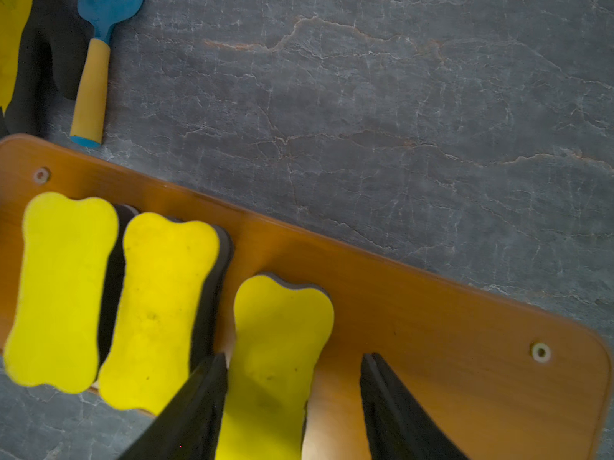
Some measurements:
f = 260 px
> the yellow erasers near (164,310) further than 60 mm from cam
Yes.
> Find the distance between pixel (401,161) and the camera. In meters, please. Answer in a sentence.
From the viewpoint of this photo, pixel (401,161) is 0.264 m away.
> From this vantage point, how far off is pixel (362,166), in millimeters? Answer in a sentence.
Measured from the camera, pixel (362,166) is 263 mm away.
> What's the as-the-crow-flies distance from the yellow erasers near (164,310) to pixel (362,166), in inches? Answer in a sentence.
The 3D distance between the yellow erasers near (164,310) and pixel (362,166) comes to 8.6 in.
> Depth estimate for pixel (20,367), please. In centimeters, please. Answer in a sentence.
The camera is separated from pixel (20,367) by 9.4 cm.
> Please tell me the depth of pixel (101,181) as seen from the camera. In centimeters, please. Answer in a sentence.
The estimated depth of pixel (101,181) from the camera is 11.5 cm.
